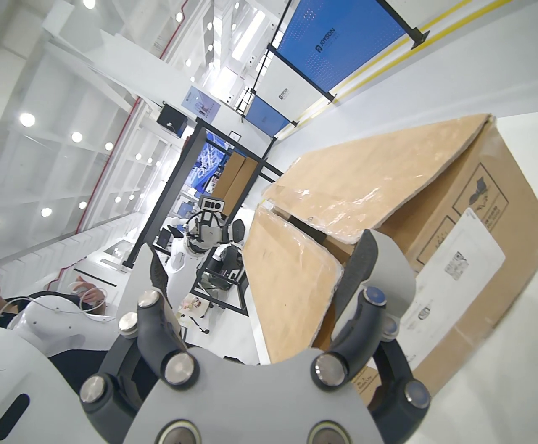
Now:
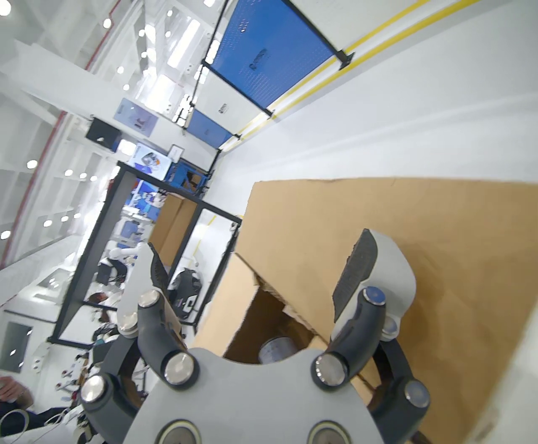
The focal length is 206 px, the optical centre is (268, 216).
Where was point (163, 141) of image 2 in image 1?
[223, 127]
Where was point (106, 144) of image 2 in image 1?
[174, 129]
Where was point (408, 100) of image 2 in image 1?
[485, 74]
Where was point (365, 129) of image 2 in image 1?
[434, 105]
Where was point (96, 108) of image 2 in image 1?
[167, 95]
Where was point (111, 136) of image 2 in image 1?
[178, 122]
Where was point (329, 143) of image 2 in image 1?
[393, 122]
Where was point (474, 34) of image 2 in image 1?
out of view
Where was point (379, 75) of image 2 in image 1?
[453, 52]
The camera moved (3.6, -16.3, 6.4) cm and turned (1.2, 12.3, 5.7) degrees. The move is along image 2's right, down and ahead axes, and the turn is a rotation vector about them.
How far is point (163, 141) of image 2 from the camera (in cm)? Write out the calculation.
Same point in image 1: (223, 127)
Lens distortion: small
With the camera's turn undone = (223, 127) rotated by (-1.2, -12.3, -5.7) degrees = (165, 133)
Shift in y = 133 − 141 = -8 px, too small to triangulate
Depth ≈ 351.4 cm
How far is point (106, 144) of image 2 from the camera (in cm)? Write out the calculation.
Same point in image 1: (174, 129)
Lens distortion: too large to triangulate
Depth ≈ 319.8 cm
